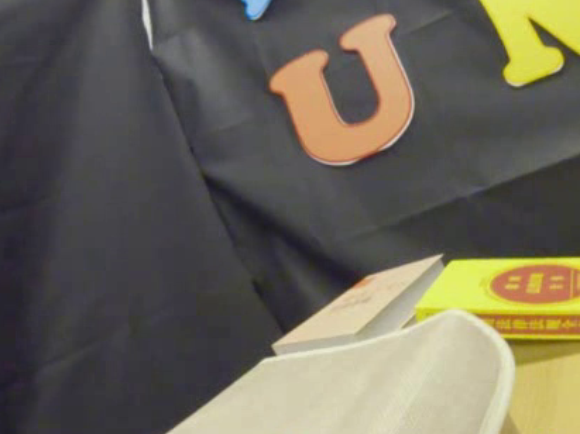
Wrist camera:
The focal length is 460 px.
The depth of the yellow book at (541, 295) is 429 mm.
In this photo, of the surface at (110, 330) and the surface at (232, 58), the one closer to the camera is the surface at (110, 330).
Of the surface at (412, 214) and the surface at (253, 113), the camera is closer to the surface at (412, 214).
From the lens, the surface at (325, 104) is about 960 mm away.
